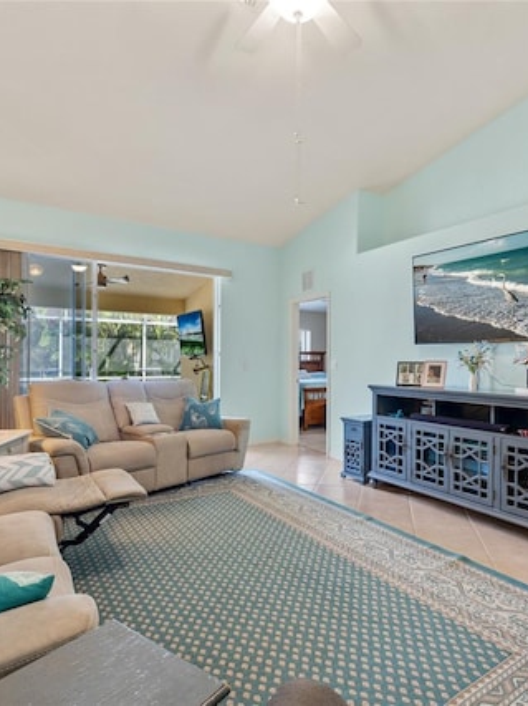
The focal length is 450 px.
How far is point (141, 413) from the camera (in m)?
4.25
